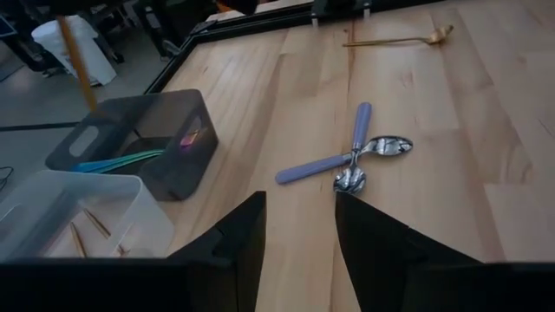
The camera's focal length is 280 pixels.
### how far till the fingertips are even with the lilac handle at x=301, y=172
0.216 m

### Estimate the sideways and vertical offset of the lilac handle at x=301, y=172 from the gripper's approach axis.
0.016 m right; 0.075 m down

